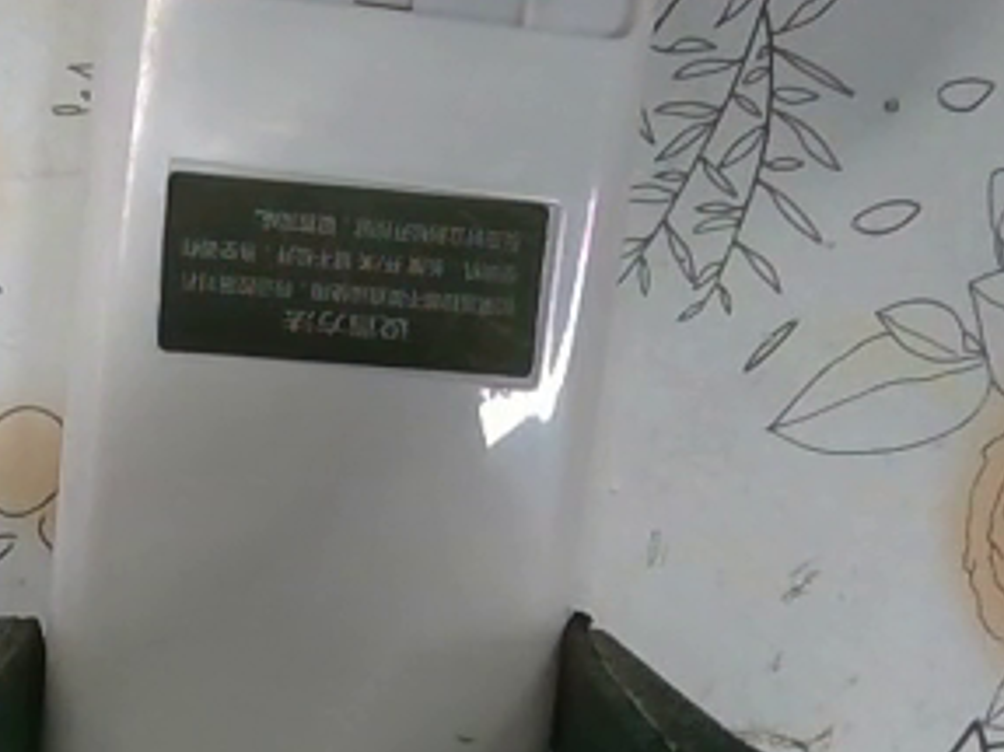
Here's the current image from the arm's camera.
Q1. For my lab report, what is the width of the black label in cm?
A1. 1.6 cm.

Q2. What's the z-distance of the black label from the camera in cm?
A2. 13.0 cm.

Q3. I'd like the real length of the black label, please. [cm]
A3. 3.6 cm.

